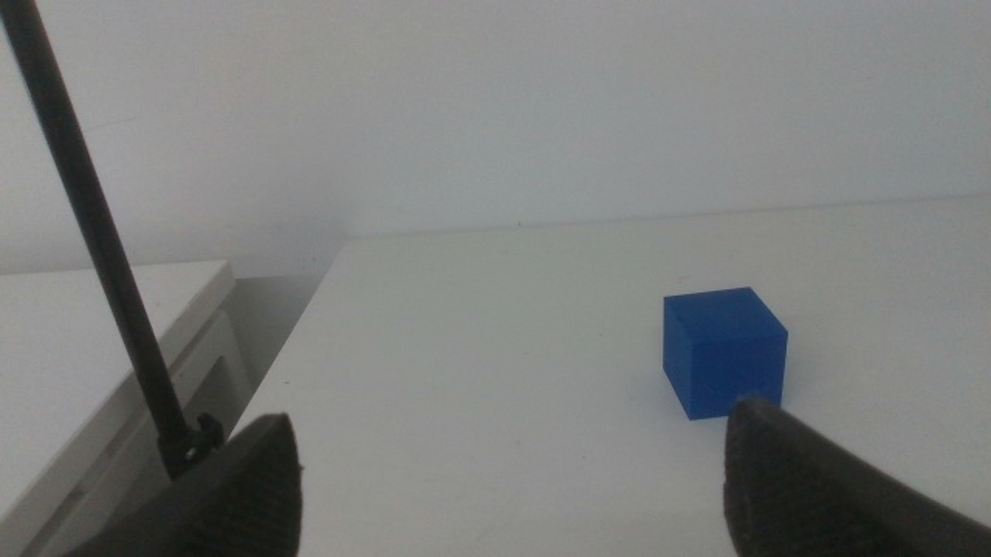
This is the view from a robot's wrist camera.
<question>Tell me the sideways distance I'd have to cover to line up with the thin dark rod at 101,246. Measure in centimetres.</question>
<answer>left: 24.3</answer>
<question>teleop check: sideways distance from claw to the blue cube at 723,351, in centimetres?</question>
<answer>right: 11.5</answer>
<question>How far ahead of the fingertips, in the direction they point, is the blue cube at 723,351, in centimetres? Number only.</question>
<answer>22.5</answer>
<question>If the end effector travels 50 centimeters straight along where it's pointed, does it stop short of the thin dark rod at 101,246?</question>
<answer>No</answer>
